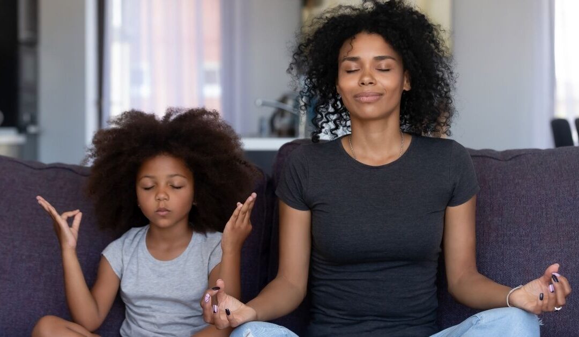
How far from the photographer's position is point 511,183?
6.04 feet

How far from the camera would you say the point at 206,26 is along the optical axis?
607 centimetres

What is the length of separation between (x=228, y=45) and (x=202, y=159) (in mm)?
4479

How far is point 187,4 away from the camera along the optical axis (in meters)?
5.98

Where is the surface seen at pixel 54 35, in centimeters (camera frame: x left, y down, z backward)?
(172, -97, -508)

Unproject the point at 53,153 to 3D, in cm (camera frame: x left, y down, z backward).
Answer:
(175, -11, -513)

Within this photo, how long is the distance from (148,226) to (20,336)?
0.43 m

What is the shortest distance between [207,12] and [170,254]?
4524 mm

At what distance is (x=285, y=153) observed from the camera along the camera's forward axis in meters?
2.00

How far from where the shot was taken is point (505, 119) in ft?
13.5

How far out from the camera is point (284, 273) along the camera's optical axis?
1.70 metres

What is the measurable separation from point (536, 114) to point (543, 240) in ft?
8.28

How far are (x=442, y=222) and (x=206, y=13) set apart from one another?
4.75 meters

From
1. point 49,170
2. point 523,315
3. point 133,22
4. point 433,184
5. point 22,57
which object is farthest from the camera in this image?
point 133,22

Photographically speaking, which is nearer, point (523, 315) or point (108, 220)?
point (523, 315)

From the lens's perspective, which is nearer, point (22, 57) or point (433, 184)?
point (433, 184)

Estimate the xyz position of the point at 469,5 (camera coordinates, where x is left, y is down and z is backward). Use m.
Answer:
(-1.08, -0.98, -4.16)

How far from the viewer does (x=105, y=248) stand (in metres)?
1.88

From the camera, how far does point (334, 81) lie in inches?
72.8

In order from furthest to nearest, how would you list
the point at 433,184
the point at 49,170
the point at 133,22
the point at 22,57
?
the point at 133,22, the point at 22,57, the point at 49,170, the point at 433,184

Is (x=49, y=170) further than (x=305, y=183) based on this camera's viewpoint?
Yes

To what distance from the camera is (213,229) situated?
1.89 m

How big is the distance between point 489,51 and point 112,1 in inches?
121
